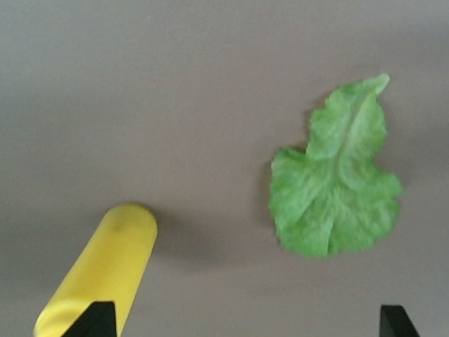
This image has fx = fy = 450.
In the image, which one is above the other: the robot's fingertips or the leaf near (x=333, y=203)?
The leaf near (x=333, y=203)
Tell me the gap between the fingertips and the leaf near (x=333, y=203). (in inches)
Approx. 9.1 inches
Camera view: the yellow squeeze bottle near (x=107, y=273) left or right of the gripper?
Left
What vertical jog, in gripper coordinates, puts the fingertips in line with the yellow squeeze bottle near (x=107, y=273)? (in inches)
Down by 1.3 inches
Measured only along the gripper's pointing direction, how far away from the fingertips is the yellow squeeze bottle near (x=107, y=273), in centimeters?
Approx. 12.4 centimeters
